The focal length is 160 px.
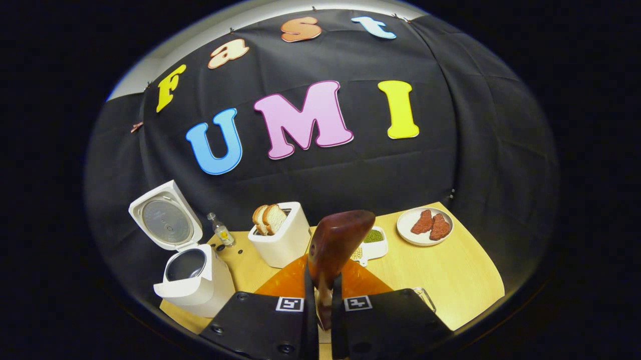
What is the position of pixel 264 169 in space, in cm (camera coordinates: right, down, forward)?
(-24.5, -7.1, 65.3)

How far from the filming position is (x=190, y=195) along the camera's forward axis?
0.659 m

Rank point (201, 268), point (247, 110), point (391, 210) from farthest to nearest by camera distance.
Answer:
point (391, 210), point (247, 110), point (201, 268)

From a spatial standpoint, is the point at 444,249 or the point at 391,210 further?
the point at 391,210

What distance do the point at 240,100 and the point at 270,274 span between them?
30.20 inches

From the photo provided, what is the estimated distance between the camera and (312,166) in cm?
65.1

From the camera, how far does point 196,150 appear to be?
580mm

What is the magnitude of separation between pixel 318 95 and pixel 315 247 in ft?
2.074

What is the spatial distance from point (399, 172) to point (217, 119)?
86.9 cm

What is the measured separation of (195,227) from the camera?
1.236ft

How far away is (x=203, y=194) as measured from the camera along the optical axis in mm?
677

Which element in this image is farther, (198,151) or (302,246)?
(198,151)

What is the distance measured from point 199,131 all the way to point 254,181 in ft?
1.322

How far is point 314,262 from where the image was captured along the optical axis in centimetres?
8.5

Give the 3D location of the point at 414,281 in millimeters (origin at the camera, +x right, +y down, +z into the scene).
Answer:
(236, 281, 281)

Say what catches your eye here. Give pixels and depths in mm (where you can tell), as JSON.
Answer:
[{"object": "open cooker", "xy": [193, 277]}, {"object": "toaster", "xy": [280, 235], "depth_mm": 394}, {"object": "spoon", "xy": [335, 245], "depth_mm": 77}, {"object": "small bottle", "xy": [220, 230], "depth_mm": 553}, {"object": "plate", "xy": [424, 226], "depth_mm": 449}, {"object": "dish", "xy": [374, 246], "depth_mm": 448}]

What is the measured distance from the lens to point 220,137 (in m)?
0.581

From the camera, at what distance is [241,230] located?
30.30 inches
